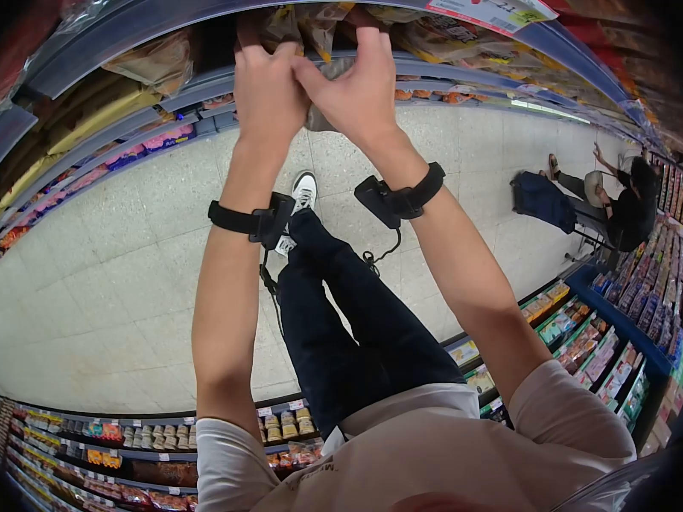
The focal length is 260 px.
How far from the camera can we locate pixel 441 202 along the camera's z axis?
260 mm

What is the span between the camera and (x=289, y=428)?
1.426 metres

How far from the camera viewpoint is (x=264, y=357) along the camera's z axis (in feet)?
4.525

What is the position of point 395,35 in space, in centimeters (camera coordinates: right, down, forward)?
(9.4, -37.2, 31.9)

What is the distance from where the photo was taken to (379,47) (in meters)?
0.190

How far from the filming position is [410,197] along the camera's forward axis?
0.865ft

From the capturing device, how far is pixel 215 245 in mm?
249

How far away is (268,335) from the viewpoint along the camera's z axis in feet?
4.424

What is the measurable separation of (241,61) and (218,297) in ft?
0.847

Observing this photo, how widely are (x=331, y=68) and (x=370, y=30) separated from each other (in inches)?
2.27

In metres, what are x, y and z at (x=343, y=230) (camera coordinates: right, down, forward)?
(0.010, -0.122, 1.237)

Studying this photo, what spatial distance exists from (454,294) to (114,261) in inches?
54.05

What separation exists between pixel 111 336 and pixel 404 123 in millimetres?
1970

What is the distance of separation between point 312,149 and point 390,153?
87.9 centimetres

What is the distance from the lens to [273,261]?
4.051 feet

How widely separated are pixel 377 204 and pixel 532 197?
1.566m

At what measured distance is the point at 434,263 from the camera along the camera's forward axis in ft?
0.992

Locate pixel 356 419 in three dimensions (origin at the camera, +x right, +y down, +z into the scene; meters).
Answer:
(0.031, 0.316, 0.436)
